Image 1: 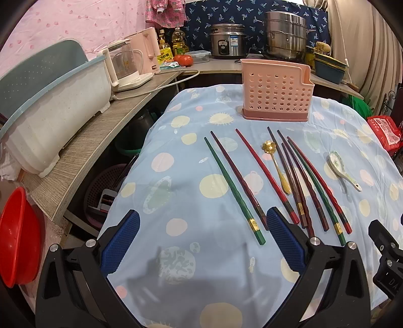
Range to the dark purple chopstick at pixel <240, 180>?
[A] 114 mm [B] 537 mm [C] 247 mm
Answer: C
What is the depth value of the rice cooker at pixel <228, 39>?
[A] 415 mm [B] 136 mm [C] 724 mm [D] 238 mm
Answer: C
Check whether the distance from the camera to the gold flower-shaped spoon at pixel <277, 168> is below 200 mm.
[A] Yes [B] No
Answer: B
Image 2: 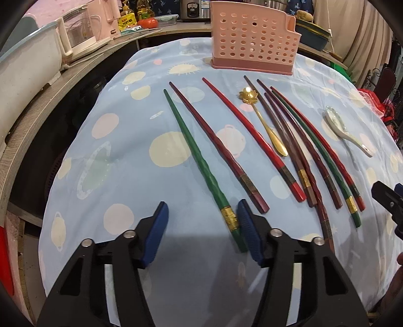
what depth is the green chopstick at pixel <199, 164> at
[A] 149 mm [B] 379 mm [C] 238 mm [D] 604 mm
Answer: A
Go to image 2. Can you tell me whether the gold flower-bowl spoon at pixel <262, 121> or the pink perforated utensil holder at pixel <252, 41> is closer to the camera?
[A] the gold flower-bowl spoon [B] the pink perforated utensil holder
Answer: A
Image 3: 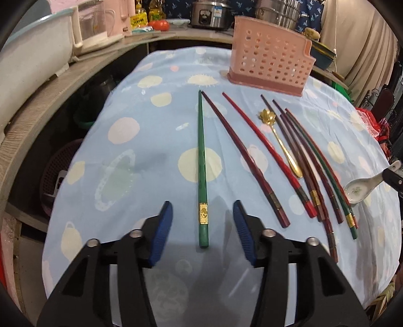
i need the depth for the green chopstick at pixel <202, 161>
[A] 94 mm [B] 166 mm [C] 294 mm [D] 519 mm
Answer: B
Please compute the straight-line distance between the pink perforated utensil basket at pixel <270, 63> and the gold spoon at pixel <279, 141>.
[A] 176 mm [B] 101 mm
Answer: A
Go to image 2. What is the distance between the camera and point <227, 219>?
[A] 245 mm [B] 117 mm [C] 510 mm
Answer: B
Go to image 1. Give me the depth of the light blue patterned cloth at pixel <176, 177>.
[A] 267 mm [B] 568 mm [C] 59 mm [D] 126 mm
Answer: A
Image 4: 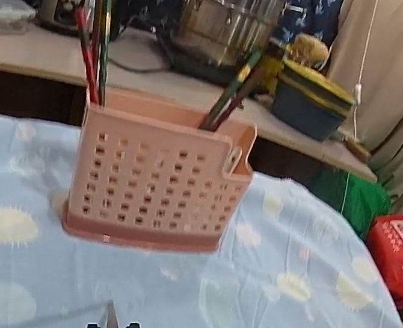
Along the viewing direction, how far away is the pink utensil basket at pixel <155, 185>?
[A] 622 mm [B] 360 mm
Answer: B
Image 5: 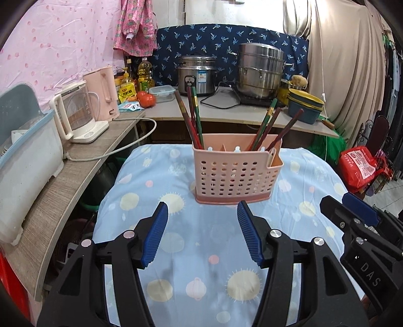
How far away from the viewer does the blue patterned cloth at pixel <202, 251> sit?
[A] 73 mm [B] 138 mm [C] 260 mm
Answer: C
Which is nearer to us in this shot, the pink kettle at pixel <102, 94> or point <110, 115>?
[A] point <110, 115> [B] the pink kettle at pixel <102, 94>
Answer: B
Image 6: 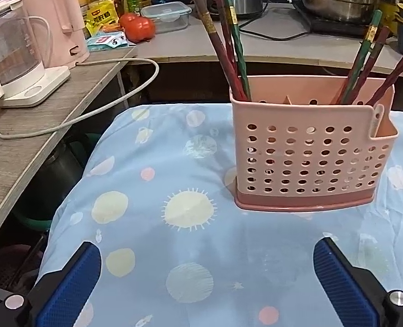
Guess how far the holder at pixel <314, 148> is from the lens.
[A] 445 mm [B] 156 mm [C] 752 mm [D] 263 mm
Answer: D
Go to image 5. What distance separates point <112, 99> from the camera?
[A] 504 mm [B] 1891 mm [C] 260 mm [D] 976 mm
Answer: A
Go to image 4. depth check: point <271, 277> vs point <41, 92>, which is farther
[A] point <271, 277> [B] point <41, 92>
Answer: B
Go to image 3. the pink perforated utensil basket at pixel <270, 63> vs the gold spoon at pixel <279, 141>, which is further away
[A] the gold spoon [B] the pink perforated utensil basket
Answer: B
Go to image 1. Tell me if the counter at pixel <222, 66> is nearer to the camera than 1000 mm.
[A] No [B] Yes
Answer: B
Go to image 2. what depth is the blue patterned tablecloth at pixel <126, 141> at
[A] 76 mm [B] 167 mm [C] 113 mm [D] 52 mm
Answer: B
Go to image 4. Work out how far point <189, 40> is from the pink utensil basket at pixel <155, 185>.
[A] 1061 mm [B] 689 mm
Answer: B
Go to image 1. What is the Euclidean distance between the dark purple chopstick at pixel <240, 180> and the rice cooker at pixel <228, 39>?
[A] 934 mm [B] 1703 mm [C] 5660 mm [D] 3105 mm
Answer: A
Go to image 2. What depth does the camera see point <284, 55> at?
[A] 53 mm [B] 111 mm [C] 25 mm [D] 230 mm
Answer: D
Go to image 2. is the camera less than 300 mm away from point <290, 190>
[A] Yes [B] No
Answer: A
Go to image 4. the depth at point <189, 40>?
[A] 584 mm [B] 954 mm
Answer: B
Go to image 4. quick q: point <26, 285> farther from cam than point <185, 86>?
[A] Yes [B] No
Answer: B
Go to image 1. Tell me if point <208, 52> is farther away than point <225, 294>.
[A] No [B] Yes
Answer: B
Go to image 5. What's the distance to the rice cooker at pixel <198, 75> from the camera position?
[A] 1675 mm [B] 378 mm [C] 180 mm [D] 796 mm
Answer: D
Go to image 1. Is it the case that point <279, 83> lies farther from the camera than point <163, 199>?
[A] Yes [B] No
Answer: A
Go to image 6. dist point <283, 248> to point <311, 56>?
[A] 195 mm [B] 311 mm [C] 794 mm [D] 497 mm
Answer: D
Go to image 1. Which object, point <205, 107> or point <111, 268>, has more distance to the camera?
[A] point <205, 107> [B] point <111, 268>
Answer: A
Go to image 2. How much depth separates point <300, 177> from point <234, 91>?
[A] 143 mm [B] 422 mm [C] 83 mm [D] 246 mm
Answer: C
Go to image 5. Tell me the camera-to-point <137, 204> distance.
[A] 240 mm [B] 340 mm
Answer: B
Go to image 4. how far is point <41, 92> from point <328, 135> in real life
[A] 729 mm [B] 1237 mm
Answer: A
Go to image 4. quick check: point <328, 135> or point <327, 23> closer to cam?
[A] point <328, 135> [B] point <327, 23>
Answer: A
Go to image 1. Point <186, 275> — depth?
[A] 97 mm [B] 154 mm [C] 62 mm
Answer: B
